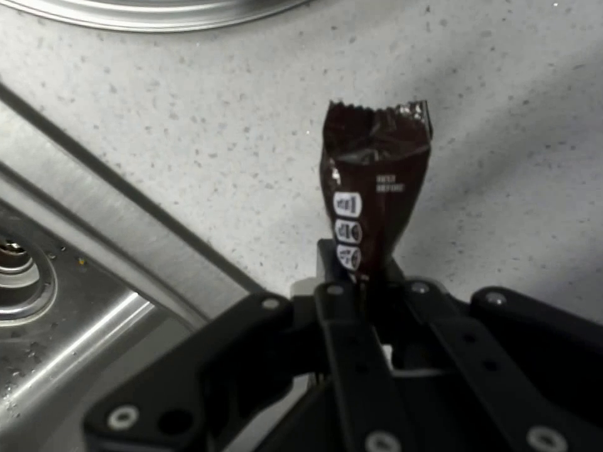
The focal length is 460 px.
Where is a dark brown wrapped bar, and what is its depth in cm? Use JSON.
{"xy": [374, 166], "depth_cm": 12.5}
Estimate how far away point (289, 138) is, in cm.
19.9
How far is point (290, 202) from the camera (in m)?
0.217
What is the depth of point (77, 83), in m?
0.181
